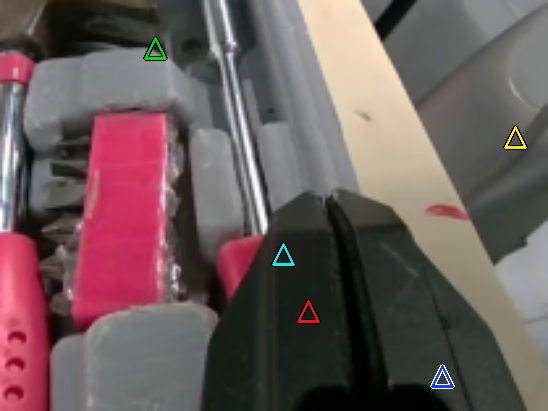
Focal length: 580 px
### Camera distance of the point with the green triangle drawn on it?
14.1 cm.

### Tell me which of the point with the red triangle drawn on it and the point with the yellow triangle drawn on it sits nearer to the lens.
The point with the red triangle drawn on it.

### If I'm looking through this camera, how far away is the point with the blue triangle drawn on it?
6.2 cm.

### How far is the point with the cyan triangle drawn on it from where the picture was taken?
7.7 cm.

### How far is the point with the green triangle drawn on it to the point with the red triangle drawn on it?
9.5 cm.

